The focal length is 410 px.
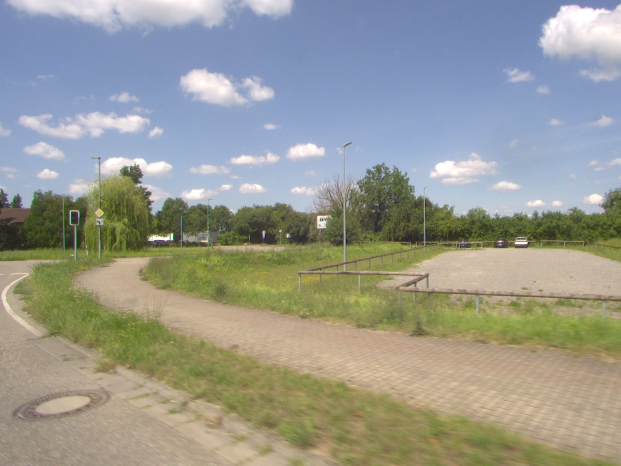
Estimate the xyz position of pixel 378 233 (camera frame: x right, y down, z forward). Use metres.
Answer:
(13.17, 0.13, 77.48)

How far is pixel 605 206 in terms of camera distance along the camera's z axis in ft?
205

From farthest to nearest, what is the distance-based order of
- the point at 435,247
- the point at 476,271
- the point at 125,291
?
the point at 435,247 > the point at 476,271 > the point at 125,291

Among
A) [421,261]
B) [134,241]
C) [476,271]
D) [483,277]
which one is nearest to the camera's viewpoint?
[483,277]

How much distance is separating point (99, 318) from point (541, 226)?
222 feet

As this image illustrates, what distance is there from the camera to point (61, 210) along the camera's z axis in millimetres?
65144

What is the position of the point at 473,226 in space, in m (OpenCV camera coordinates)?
(27.05, -1.07, 65.93)

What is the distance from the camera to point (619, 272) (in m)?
23.2

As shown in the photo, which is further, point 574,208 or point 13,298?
point 574,208

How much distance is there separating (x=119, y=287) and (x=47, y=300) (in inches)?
211

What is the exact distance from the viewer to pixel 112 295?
39.7ft

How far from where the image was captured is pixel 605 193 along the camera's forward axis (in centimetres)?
6337

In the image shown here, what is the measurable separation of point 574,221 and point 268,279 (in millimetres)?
57117

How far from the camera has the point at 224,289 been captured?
11617 millimetres

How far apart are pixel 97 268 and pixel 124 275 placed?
4271 millimetres

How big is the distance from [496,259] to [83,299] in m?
34.4

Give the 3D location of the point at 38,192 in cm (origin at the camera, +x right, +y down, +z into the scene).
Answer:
(-4165, -603, 6591)

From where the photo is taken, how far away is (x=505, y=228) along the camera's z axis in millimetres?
63416

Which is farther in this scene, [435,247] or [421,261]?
[435,247]

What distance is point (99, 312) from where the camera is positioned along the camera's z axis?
7.76 metres

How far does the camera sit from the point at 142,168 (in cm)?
8253

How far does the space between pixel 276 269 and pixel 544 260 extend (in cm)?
2261

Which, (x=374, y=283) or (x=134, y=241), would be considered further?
(x=134, y=241)
